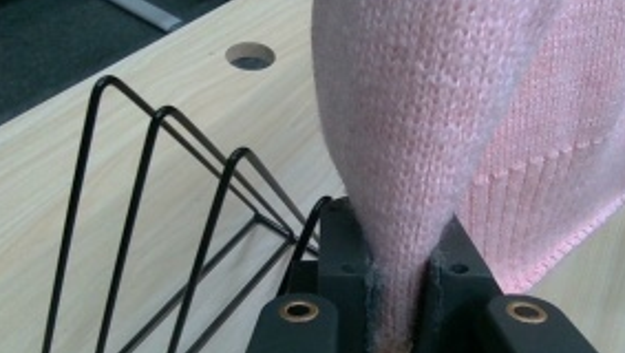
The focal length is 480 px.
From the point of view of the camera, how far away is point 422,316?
8.5cm

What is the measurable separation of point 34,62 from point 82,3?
0.377 meters

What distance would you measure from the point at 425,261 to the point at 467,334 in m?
0.014

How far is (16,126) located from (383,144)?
0.418 m

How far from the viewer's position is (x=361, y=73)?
2.99 inches

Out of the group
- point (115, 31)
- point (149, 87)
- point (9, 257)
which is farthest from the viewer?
point (115, 31)

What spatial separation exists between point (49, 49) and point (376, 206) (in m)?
1.817

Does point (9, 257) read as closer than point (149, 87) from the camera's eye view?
Yes

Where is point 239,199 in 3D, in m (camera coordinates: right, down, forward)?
(-0.055, 0.018, 0.373)

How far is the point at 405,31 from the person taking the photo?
69 millimetres

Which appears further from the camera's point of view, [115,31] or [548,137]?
[115,31]

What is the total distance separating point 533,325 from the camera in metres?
0.067

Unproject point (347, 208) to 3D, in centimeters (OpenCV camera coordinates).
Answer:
(0.8, 0.7, 10.7)

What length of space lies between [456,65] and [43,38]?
1.889 metres

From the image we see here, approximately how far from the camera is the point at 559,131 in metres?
0.168

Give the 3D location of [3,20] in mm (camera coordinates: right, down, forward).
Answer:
(-1040, -523, 1707)

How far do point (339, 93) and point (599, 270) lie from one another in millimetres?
363

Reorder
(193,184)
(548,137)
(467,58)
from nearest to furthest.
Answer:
(467,58)
(548,137)
(193,184)

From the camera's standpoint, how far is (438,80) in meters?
0.071

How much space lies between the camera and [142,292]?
314 mm

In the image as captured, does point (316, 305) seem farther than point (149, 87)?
No

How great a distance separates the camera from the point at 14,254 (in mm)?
327

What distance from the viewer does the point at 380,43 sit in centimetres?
7.2
